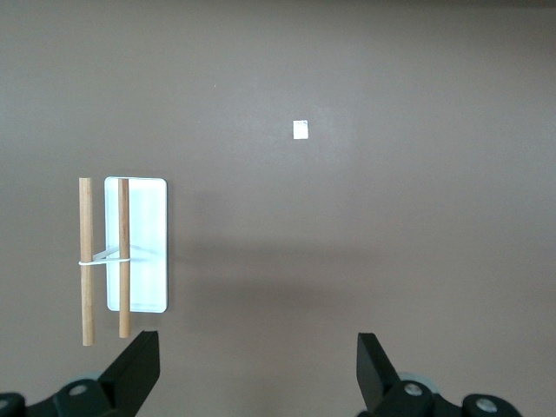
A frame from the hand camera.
Find the distance between the spot at pixel x=418, y=25 and the camera. Give it in centimeters. Answer: 55.6 cm
96 cm — is the spot at pixel x=315, y=117 closer than that to the camera? Answer: Yes
Find the real distance, not the image one, between the spot at pixel x=250, y=232 and the spot at pixel x=385, y=180. Give it in centimeters. Answer: 25.2 cm
The spot at pixel x=229, y=307 is how far from the spot at pixel x=315, y=117, in centimeters? Answer: 36.8 cm
distance from the spot at pixel x=493, y=95 to the spot at pixel x=418, y=25, in centimeters? Answer: 17.4 cm
Check whether the distance from the camera to the spot at pixel x=64, y=143 exceeds 100 cm. Answer: No
Is the spot at pixel x=493, y=95 in excess of 100 cm from the lens? Answer: No
i need the depth for the spot at pixel x=250, y=232
Give it in centimeters. Answer: 59.5 cm
